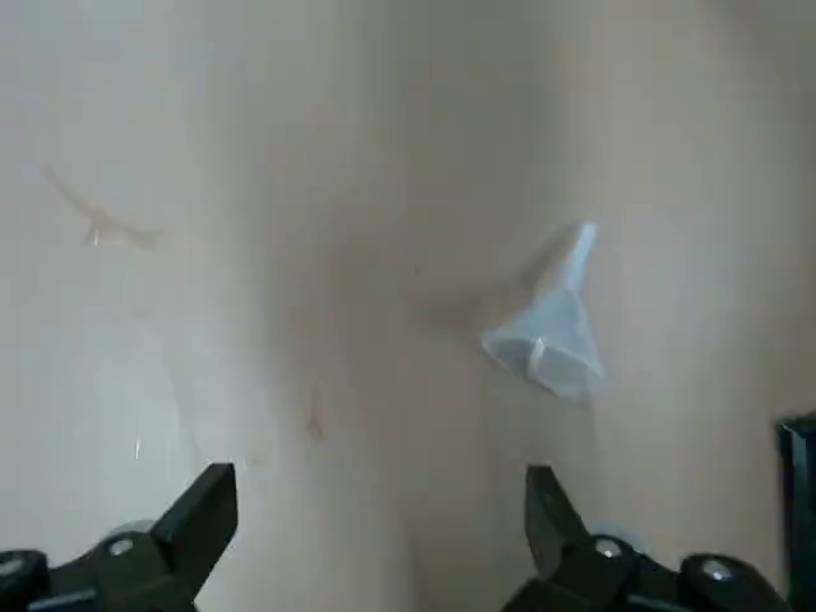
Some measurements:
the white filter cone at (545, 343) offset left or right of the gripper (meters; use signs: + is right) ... +0.12
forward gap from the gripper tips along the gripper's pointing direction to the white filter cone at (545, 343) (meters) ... 0.27
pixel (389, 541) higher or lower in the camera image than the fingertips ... lower
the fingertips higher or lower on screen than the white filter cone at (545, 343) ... lower
